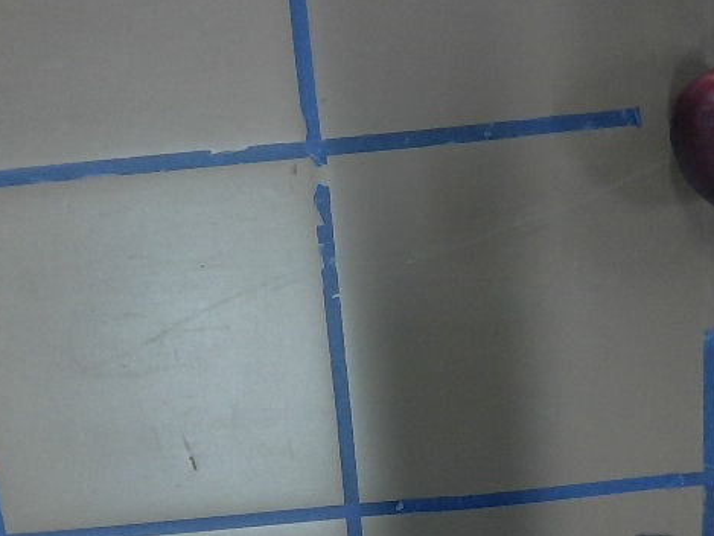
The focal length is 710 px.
1. What's the straight distance from the spot at pixel (463, 31) over to the spot at pixel (542, 382) in centimetres?
22.4 centimetres
2. How far off is the spot at pixel (559, 491) from the spot at pixel (276, 448) in centimetres?
19.2 centimetres
3. Find the depth of the spot at pixel (559, 491). Answer in centimetres.
46.8 centimetres
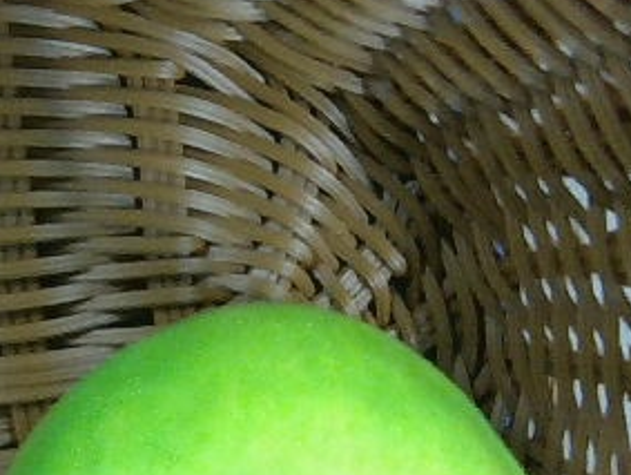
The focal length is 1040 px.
4. What's the straight distance from the spot at pixel (574, 460) over to the spot at pixel (464, 364) in centimetres?
2.6 centimetres
5. How far off is the spot at pixel (228, 291) from the spot at pixel (7, 433) in centimetres?
4.8 centimetres
6. Find the depth of the spot at pixel (246, 451). Answer in centimetres.
12.4 centimetres
